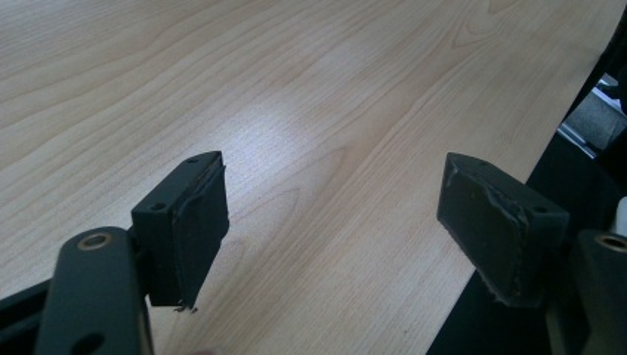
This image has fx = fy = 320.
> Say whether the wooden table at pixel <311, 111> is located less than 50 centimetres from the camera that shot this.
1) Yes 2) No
1
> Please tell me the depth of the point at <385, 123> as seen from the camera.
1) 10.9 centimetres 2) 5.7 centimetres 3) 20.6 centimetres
3
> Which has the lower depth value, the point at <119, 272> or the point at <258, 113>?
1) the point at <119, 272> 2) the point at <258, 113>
1
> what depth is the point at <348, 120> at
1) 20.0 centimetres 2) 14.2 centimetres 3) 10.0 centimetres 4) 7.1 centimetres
1
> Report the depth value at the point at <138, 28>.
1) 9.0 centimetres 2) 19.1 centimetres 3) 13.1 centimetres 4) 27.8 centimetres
2
